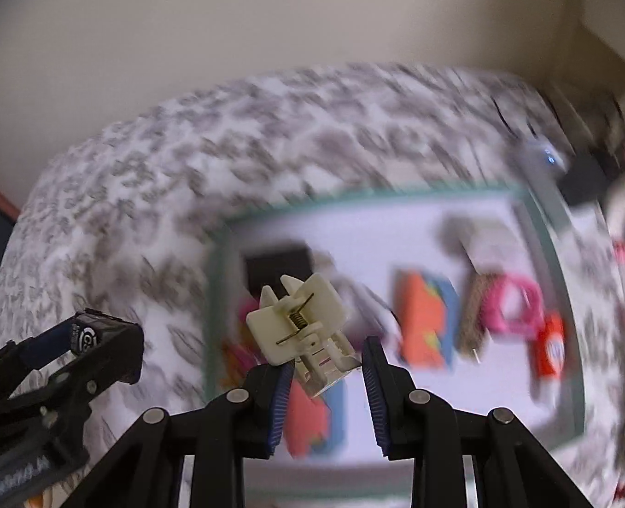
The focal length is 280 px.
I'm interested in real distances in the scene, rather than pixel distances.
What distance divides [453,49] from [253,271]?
487 mm

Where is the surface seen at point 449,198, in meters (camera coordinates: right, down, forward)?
(0.123, -0.051, 0.231)

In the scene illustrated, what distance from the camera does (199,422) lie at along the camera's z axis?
65 mm

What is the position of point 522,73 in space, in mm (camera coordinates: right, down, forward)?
(392, -353, 343)

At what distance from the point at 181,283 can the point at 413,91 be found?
38.2 cm

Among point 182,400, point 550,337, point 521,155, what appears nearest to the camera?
point 550,337

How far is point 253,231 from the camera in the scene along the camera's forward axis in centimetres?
26.8

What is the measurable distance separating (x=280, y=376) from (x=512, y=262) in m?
0.222

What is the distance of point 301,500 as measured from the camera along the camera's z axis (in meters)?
0.164

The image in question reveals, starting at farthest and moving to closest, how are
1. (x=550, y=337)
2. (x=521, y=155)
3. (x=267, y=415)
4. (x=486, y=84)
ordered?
(x=486, y=84) > (x=521, y=155) > (x=550, y=337) > (x=267, y=415)

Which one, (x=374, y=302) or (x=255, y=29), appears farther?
(x=255, y=29)

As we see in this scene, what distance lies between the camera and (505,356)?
18.2 cm

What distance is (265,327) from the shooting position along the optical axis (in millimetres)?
104

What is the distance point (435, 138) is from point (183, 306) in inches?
12.97

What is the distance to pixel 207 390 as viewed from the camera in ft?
0.719

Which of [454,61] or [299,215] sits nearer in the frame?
[299,215]

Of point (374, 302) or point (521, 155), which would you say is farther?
point (521, 155)

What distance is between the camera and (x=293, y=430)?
0.574 ft

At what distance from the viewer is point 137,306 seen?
0.270 meters

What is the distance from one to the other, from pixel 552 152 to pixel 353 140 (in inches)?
9.53

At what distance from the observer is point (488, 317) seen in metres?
0.175

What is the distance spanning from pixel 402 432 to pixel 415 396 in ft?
0.040

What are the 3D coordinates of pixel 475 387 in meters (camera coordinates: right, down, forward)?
(0.128, 0.104, 0.179)
